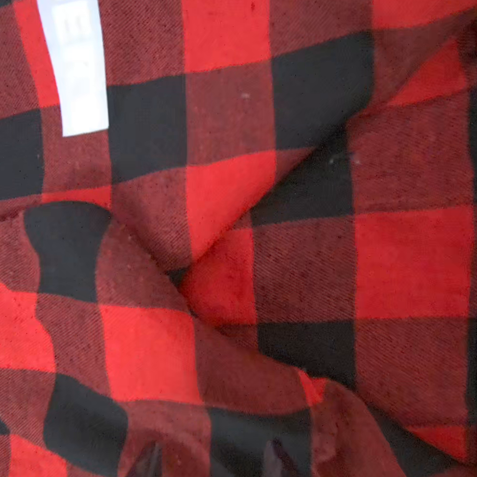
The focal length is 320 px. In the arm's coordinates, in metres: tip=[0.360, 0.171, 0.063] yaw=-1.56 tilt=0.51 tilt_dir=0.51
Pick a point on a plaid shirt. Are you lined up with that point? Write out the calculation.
Plaid shirt: pixel (349, 253)
Where the gripper would land: (221, 427)
Error right in the image ≈ 0.045 m
Error up in the image ≈ 0.058 m
Image right, in the arm's axes = (cos(yaw), sin(yaw)) = (cos(-1.56), sin(-1.56)) = (0.011, -1.000)
Image up, in the arm's axes = (-sin(yaw), cos(yaw)) = (1.000, 0.011)
Move = error right × image right + error up × image up = 0.045 × (0.011, -1.000) + 0.058 × (1.000, 0.011) = (0.058, -0.044) m
Goal = tip + move = (0.360, 0.171) + (0.058, -0.044) = (0.418, 0.127) m
Distance to move = √(0.058² + (-0.044)²) = 0.073 m
Lined up (within 0.02 m)? 0.073 ≥ 0.02, so no
